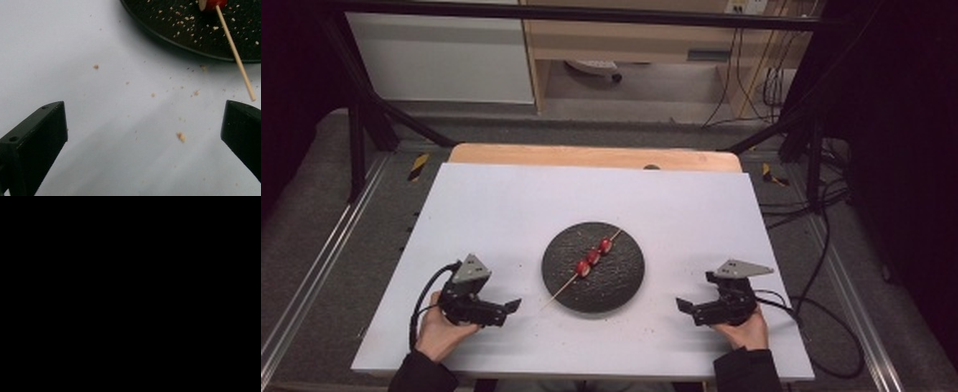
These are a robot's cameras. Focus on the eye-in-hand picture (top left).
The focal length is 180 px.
I want to know how far the skewer at (x=235, y=55) is from the spot at pixel (x=93, y=47). -> around 0.123 m
Judging by depth only, is the skewer at (x=235, y=55) nearer to the viewer than the spot at pixel (x=225, y=179)? (yes/no) -> no
How far off is the spot at pixel (x=239, y=139) from whoever took this picture? -> around 0.083 m
Length of the straight line joining the spot at pixel (x=165, y=164) and the spot at pixel (x=225, y=179)? -> around 0.041 m
what is distance of the spot at pixel (x=206, y=172) to the camera -> around 0.122 m
